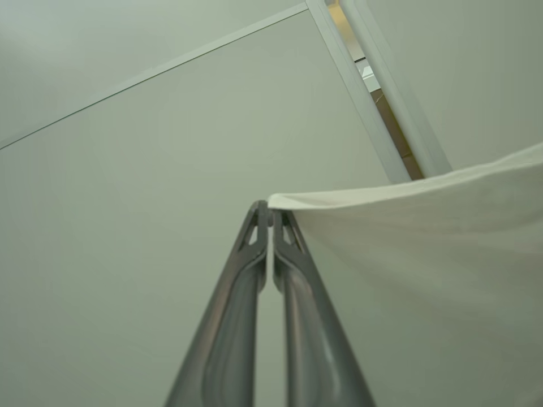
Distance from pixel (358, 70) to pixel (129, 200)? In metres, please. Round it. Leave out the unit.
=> 0.46
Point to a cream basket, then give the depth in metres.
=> No cream basket in this image
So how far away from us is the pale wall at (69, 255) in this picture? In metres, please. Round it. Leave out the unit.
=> 0.49
